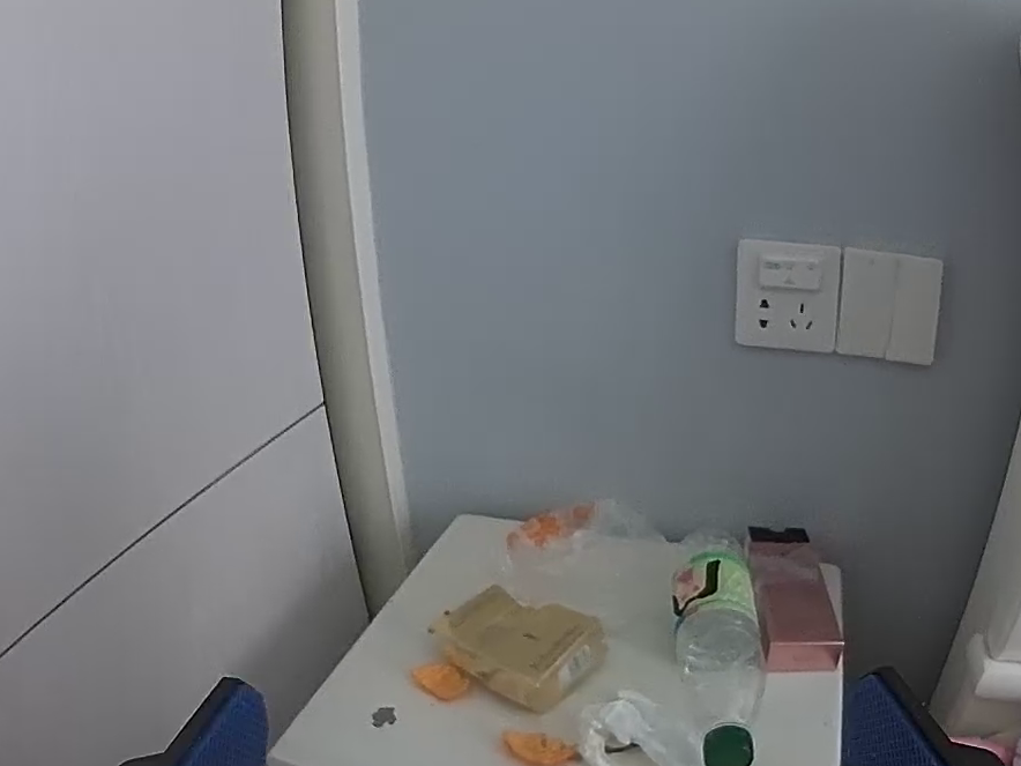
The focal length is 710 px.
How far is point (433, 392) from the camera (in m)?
0.69
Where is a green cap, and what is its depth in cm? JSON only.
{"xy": [727, 751], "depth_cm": 40.7}
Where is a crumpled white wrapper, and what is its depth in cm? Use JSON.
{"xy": [630, 733], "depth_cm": 43.8}
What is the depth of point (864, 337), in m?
0.52
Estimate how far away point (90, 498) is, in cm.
40.5
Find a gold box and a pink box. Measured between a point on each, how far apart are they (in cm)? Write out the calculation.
Gold box: pixel (523, 638), depth ≈ 51.1 cm
Pink box: pixel (792, 607), depth ≈ 52.4 cm
Difference in the image plane ≈ 20.7 cm
Depth difference = 52.4 − 51.1 = 1.3 cm
Distance = √(difference in the image plane² + depth difference²) = √(20.7² + 1.3²) = 20.7 cm
